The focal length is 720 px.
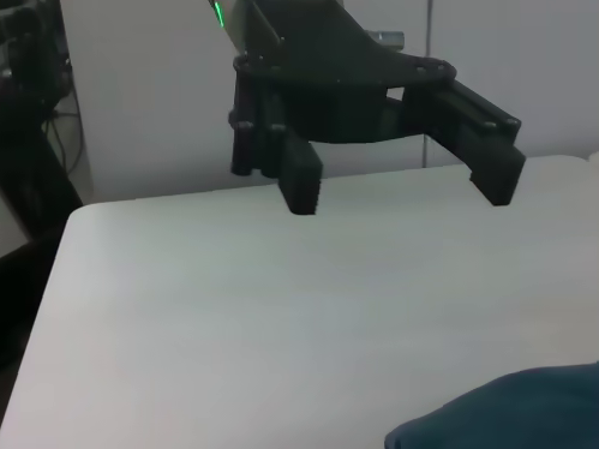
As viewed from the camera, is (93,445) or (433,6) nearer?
(93,445)

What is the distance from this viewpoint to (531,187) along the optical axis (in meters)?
0.80

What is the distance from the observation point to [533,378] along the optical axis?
1.625 feet

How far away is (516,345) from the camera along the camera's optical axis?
0.54 meters

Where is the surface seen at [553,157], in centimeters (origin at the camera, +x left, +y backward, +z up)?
(-30.4, -87.3, 8.0)

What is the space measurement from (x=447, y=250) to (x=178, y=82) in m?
0.36

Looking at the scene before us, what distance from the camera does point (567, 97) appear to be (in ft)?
2.87

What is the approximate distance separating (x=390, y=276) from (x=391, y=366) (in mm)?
129

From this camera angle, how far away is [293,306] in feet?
1.97

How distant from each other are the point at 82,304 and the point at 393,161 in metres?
0.42

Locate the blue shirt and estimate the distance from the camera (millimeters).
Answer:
(553, 423), 457 millimeters

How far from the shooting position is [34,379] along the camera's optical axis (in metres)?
0.53

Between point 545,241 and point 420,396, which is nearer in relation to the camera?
point 420,396

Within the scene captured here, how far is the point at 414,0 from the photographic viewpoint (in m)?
0.80

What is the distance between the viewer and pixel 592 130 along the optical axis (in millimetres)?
897

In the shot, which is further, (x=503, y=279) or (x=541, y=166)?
(x=541, y=166)

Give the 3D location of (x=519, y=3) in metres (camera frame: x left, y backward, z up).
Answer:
(-0.246, -0.816, 0.249)

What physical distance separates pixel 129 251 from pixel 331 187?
24.5cm
